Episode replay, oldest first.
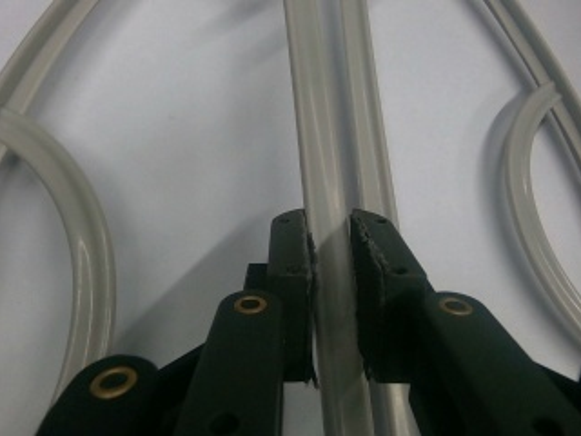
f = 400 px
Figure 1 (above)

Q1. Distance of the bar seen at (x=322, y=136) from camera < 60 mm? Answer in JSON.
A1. {"answer": false}

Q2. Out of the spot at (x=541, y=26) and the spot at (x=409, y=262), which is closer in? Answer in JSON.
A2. {"answer": "spot at (x=409, y=262)"}

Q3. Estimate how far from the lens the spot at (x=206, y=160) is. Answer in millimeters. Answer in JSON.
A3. {"answer_mm": 137}

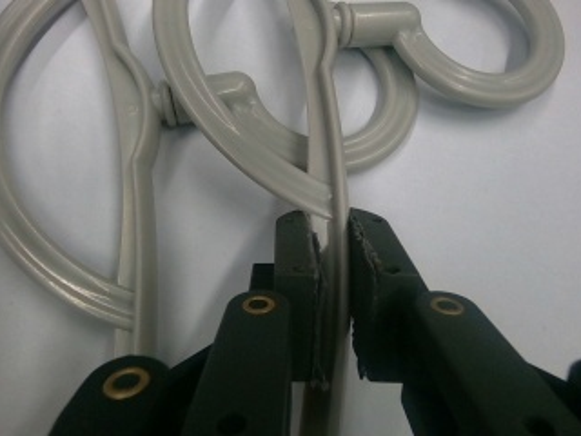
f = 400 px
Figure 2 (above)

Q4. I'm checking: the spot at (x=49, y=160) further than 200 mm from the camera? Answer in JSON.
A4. {"answer": false}

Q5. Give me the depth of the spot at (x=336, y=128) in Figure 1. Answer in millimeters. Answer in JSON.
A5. {"answer_mm": 123}

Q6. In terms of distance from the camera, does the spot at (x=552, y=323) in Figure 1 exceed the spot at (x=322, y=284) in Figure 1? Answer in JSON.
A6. {"answer": true}

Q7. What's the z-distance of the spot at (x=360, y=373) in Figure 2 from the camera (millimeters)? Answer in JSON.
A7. {"answer_mm": 81}

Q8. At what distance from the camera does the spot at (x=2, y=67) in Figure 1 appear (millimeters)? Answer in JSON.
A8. {"answer_mm": 139}

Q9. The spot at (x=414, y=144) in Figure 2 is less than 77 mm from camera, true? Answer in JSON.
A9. {"answer": false}

